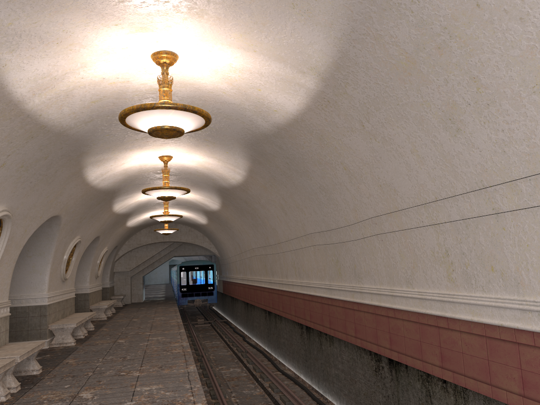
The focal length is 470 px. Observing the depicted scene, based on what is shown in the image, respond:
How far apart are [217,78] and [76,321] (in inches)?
314

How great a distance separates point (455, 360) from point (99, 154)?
659 centimetres

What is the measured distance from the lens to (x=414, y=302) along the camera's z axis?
559 centimetres

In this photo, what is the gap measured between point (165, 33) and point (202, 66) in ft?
2.71

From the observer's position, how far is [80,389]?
6599mm

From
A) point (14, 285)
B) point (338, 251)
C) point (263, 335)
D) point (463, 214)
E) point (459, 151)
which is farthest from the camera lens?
point (263, 335)

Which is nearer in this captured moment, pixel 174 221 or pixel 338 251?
pixel 338 251

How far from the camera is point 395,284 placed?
604cm

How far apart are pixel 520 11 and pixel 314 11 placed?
1.69 m

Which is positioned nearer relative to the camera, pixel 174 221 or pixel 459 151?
pixel 459 151

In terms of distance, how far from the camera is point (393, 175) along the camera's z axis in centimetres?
534

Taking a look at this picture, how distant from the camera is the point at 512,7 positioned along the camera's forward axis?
9.56 feet

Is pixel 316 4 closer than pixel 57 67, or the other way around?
pixel 316 4

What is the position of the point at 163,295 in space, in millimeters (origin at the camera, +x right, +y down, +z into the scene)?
(-7049, 6174, 31022)

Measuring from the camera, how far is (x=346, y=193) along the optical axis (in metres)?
6.71

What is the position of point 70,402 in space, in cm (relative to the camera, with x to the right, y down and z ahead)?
(-256, 256, 599)

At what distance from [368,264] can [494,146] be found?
3.34 m

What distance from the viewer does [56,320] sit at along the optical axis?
11602 millimetres

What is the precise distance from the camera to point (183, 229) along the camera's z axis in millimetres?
24005

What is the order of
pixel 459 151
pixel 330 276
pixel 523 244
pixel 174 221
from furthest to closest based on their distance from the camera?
pixel 174 221
pixel 330 276
pixel 459 151
pixel 523 244

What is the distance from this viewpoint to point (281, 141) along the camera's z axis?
7117mm

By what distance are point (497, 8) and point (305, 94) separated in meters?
2.68

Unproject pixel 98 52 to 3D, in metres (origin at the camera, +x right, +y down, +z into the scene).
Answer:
(-1.80, -1.57, 4.92)
